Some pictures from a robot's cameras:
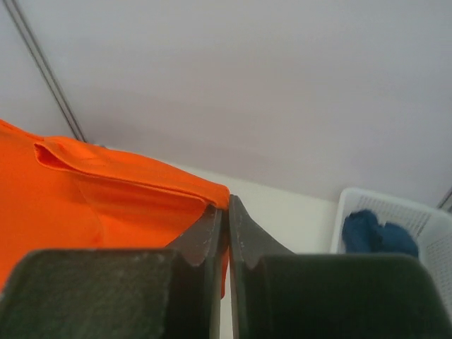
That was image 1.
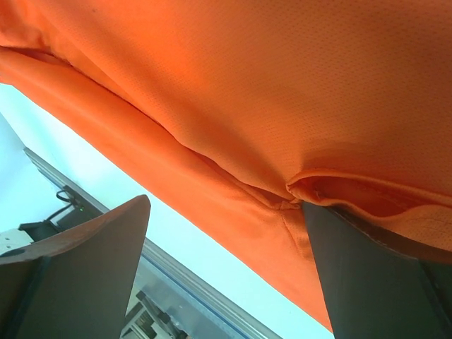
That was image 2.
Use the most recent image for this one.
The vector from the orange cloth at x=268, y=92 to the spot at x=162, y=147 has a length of 93 millimeters.
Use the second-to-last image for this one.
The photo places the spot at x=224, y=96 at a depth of 718 millimeters.
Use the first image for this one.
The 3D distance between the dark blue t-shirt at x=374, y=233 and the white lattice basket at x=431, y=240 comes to 163 millimeters.
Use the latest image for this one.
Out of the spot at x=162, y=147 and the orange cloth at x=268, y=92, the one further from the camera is the spot at x=162, y=147.
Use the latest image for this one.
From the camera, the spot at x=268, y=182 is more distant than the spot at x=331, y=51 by 52 millimeters.
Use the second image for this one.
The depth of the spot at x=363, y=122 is 105 millimeters.
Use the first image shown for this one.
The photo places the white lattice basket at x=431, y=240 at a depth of 681 millimeters.
